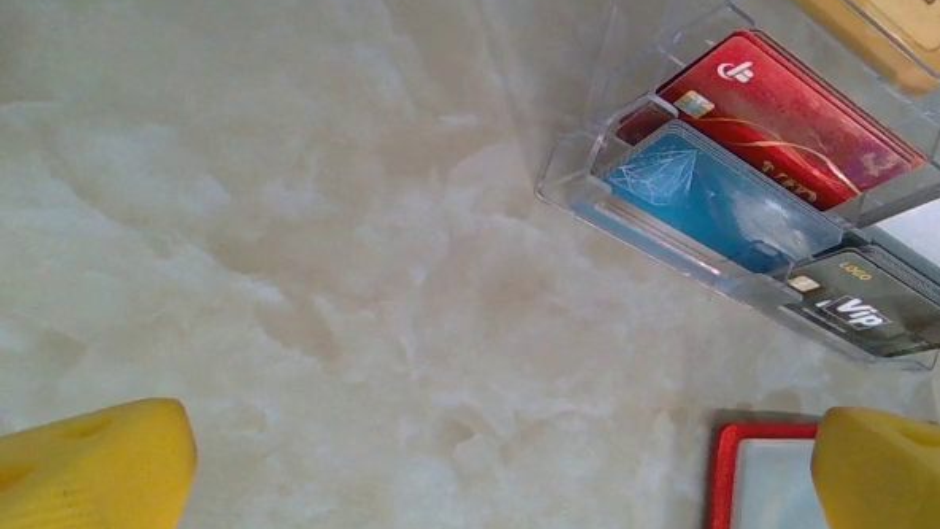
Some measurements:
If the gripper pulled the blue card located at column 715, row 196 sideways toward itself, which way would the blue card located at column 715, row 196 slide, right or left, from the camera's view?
left
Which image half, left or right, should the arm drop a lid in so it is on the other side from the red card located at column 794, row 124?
left
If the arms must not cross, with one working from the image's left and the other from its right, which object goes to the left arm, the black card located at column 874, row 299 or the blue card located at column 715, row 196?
the blue card
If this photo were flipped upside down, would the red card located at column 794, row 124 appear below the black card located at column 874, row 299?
yes
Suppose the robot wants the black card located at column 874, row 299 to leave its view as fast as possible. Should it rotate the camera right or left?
left
